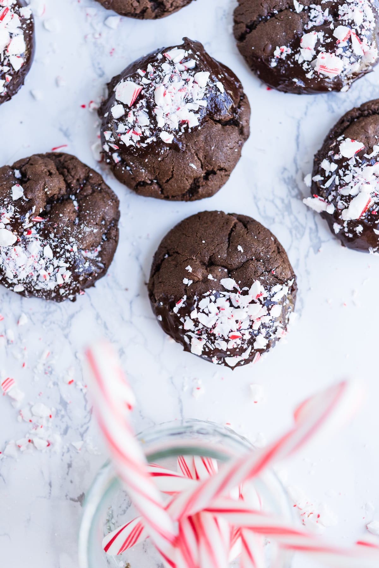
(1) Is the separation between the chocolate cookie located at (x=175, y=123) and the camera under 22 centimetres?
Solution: no
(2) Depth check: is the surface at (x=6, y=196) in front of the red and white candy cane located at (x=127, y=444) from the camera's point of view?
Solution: no
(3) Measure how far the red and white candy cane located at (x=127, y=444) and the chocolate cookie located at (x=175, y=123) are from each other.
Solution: around 156 millimetres
